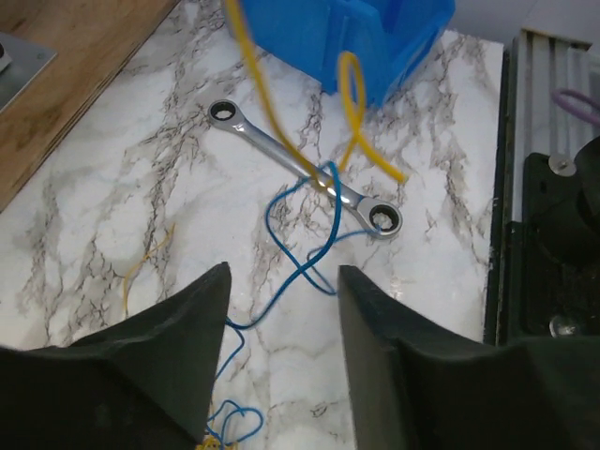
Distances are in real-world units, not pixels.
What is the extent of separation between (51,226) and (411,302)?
1.083 ft

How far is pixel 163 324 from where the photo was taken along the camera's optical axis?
3.37 inches

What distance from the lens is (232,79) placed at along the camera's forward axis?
16.39 inches

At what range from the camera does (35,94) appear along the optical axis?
0.372 meters

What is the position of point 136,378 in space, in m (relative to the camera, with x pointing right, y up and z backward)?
(-0.028, -0.025, -0.062)

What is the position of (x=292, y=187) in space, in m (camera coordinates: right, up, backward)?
(-0.009, 0.042, -0.363)

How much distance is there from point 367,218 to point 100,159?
268 millimetres

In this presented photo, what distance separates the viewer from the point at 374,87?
374 mm

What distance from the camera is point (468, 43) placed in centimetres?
47.1

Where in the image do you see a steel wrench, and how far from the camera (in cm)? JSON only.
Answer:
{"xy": [270, 145], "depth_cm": 37.4}

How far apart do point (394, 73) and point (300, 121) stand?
0.107 meters

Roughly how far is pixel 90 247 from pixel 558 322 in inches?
16.43

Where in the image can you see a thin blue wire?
(301, 265)

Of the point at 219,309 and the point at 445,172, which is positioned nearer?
the point at 219,309

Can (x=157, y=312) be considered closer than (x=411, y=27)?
Yes

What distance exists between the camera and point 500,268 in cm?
34.5

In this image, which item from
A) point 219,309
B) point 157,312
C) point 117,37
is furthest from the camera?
point 117,37

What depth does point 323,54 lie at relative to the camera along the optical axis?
0.375 metres

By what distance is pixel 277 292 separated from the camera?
0.319 meters
